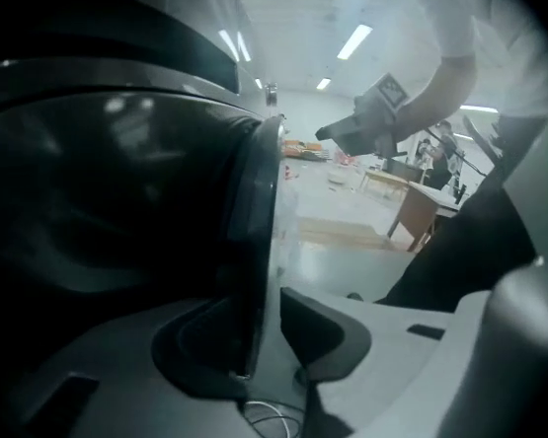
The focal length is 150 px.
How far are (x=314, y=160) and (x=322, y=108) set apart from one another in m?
2.100

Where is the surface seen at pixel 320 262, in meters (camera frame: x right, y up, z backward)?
(0.321, -0.301, -0.989)

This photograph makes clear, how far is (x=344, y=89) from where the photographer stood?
3.949m

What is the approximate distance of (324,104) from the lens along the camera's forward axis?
4.738 metres

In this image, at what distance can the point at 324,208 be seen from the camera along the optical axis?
224.4 centimetres

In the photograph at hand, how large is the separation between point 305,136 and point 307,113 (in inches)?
34.83

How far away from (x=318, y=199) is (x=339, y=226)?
1.040 meters

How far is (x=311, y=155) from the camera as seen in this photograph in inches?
212.34

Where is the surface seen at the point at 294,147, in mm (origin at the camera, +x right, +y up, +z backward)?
(850, 2817, -5529)

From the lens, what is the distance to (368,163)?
555.9 cm

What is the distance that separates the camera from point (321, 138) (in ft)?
0.928

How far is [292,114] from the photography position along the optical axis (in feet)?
16.454

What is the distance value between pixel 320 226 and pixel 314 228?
89mm

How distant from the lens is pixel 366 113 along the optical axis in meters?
0.215

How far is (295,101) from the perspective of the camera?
4.746 m

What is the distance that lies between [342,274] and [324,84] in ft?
16.690

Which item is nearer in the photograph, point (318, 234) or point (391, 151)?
point (391, 151)

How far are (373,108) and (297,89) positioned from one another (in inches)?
251.93

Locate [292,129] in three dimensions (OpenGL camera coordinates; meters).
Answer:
(0.784, 3.486, -5.303)
